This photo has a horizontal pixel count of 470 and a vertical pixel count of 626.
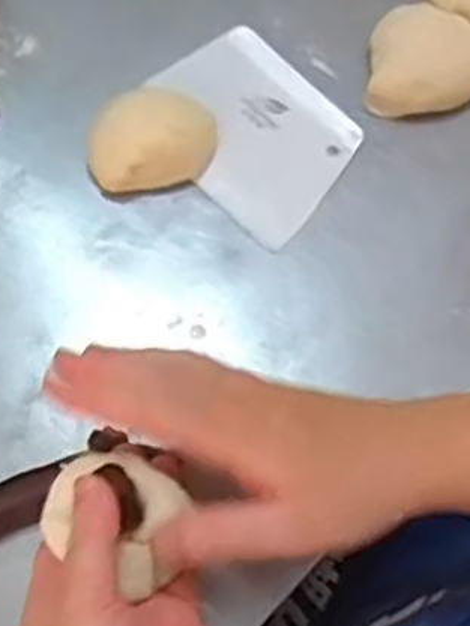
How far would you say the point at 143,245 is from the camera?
1.884 feet

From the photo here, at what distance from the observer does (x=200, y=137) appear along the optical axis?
571mm

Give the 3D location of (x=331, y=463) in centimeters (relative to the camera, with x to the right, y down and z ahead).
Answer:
(3.9, 6.1, 40.0)

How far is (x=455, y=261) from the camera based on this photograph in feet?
1.915

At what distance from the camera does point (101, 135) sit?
1.834ft

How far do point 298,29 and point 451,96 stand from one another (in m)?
0.102

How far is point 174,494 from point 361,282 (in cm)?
21.1

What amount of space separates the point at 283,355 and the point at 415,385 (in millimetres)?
74

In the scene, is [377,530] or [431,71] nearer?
[377,530]

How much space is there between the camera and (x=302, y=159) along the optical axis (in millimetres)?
599

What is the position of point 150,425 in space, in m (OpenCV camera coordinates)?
(-0.035, 0.047, 0.403)

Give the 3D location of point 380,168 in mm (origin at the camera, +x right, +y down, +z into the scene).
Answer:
(84, -83, 602)

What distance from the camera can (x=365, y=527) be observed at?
0.395 m

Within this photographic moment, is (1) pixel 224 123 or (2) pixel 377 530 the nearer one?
(2) pixel 377 530

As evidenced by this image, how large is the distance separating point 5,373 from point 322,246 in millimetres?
196

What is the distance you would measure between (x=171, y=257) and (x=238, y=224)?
0.147 ft

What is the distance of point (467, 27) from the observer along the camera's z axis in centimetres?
60.4

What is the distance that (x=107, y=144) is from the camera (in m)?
0.563

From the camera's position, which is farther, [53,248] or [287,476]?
[53,248]

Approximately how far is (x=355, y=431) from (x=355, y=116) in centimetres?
26.1

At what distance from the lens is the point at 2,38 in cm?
62.3
